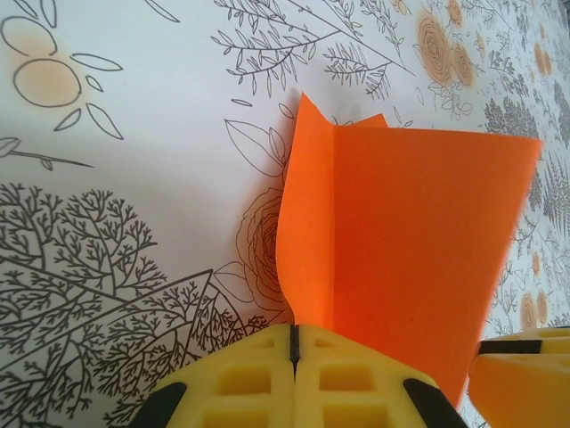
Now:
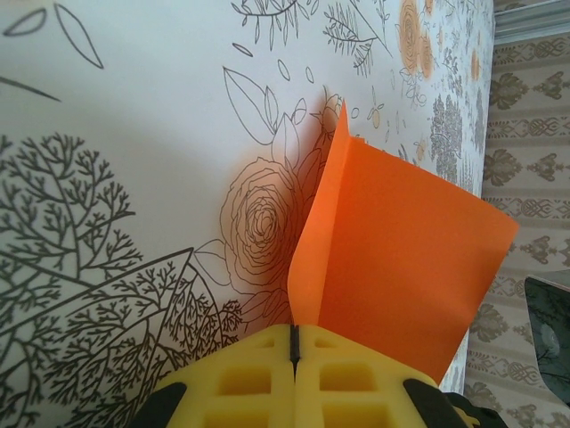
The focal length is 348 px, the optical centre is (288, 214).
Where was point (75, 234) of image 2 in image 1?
[110, 261]
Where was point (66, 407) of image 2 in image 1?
[111, 398]
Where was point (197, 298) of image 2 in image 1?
[221, 313]
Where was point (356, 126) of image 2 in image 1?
hidden
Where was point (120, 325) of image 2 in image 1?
[152, 333]
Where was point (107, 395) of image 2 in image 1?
[145, 392]
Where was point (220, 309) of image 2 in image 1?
[245, 324]
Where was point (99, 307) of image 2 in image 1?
[133, 318]
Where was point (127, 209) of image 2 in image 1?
[150, 240]
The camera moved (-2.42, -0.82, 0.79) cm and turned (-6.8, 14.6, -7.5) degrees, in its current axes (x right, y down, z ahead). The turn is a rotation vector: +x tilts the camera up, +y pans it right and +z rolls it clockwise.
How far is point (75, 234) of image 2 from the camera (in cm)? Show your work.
Match in image 1: (110, 261)
Lens distortion: small
With the camera's turn undone = (110, 261) rotated by (6.8, -14.6, 7.5) degrees = (-23, 190)
Parallax in x = -23 - 75 = -98 px
Pixels from centre = -23 - 288 = -311 px
Depth = (focal length * move right - pixels from centre * move ahead) / parallax = (348 * (-2.42) - (-311) * 0.79) / (-98) = (-842.16 - (-245.69)) / (-98) = -596.47 / (-98) = 6.1 cm
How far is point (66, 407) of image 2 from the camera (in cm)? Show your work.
Match in image 1: (111, 398)
Lens distortion: small
With the camera's turn undone = (111, 398) rotated by (6.8, -14.6, 7.5) degrees = (-30, 344)
Parallax in x = -30 - 66 = -96 px
Pixels from centre = -30 - 288 = -318 px
Depth = (focal length * move right - pixels from centre * move ahead) / parallax = (348 * (-2.42) - (-318) * 0.79) / (-96) = (-842.16 - (-251.22)) / (-96) = -590.94 / (-96) = 6.2 cm
